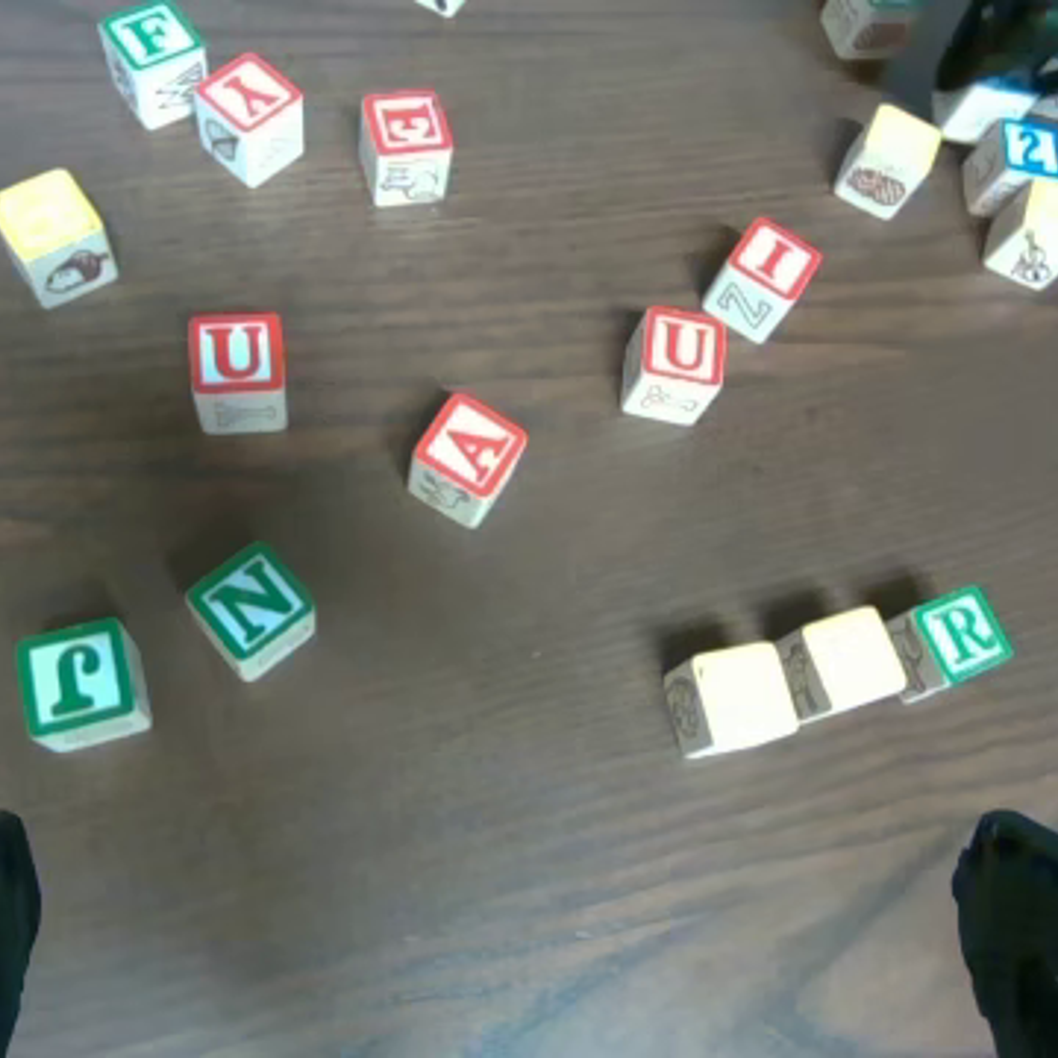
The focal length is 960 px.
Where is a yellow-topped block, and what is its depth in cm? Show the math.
Position in the image: (42, 210)
Endpoints: (1, 233), (84, 197)
Apparent size = sqrt((84 - 1)**2 + (233 - 197)**2) = 90 px
True size ~ 3.0 cm
Distance = focal length * true size / apparent size = 960 * 3.0 / 90 = 32.0 cm
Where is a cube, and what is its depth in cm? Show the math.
Position in the image: (80, 662)
Endpoints: (23, 701), (140, 672)
Apparent size = sqrt((140 - 23)**2 + (701 - 672)**2) = 121 px
True size ~ 3.2 cm
Distance = focal length * true size / apparent size = 960 * 3.2 / 121 = 25.4 cm
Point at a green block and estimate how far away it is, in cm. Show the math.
Position in the image: (251, 601)
Endpoints: (212, 643), (296, 577)
Apparent size = sqrt((296 - 212)**2 + (643 - 577)**2) = 107 px
True size ~ 3.1 cm
Distance = focal length * true size / apparent size = 960 * 3.1 / 107 = 27.8 cm
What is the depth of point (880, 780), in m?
0.333
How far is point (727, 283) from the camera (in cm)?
37.2
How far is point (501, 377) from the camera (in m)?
0.364
